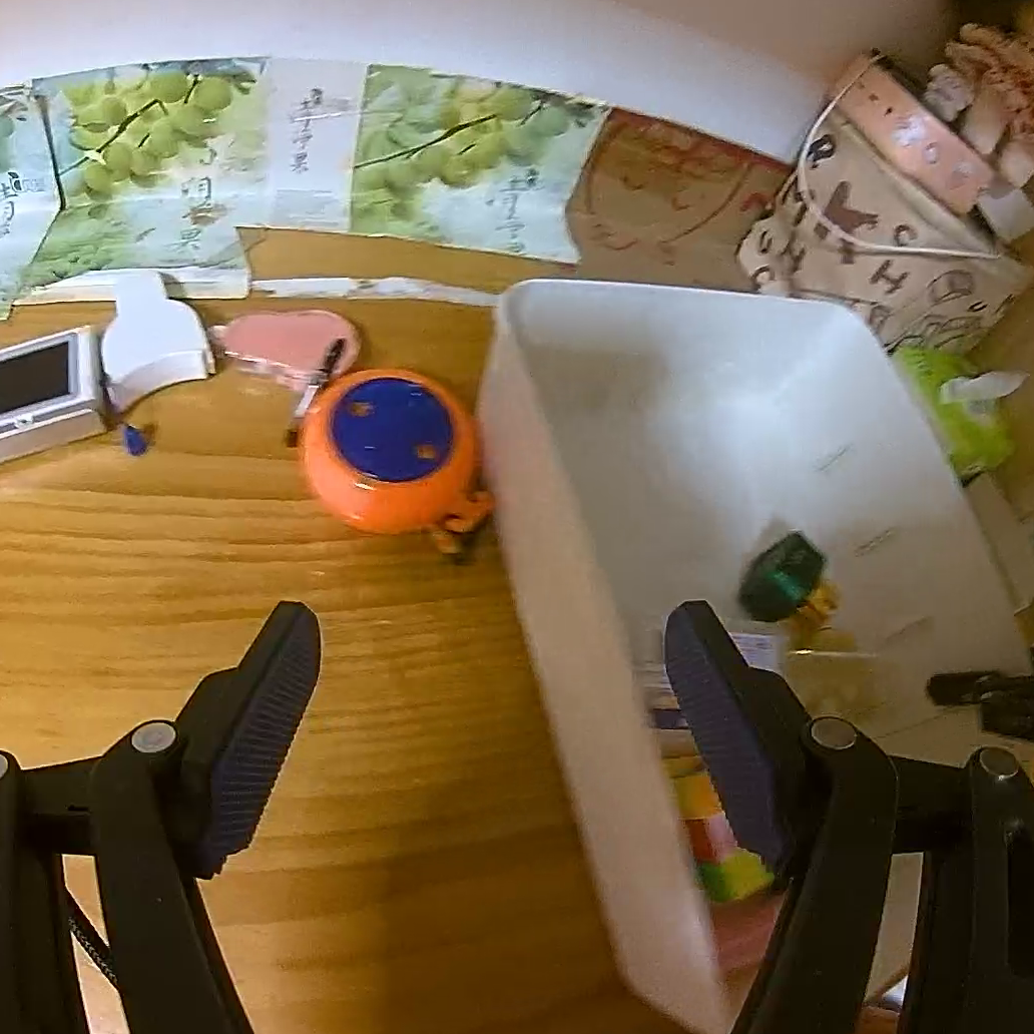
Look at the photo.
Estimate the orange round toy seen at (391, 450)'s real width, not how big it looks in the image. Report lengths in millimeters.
Around 78 mm
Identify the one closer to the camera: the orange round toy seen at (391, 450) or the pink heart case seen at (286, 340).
The orange round toy
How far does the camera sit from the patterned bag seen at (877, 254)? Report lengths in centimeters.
Around 32.0 cm
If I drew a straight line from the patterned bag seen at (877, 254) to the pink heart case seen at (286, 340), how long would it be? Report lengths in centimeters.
Around 35.6 cm
